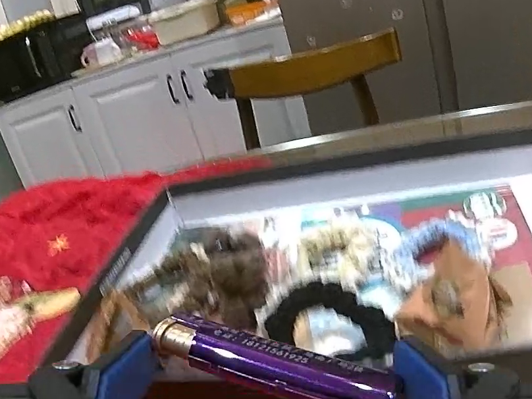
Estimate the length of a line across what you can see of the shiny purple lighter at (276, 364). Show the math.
Real span ~ 1.4 cm
Edge pixels: (269, 392), (282, 344)
Span in pixels = sqrt((282 - 269)**2 + (392 - 344)**2) = 50 px
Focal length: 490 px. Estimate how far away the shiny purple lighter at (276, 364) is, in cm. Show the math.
Depth = focal length * real span / span in pixels = 490 * 1.4 / 50 = 13.7 cm
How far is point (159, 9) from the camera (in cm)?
174.7
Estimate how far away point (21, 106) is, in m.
1.915
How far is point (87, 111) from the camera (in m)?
1.897
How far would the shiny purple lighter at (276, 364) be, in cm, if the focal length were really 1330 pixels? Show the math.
Depth = focal length * real span / span in pixels = 1330 * 1.4 / 50 = 37.2 cm
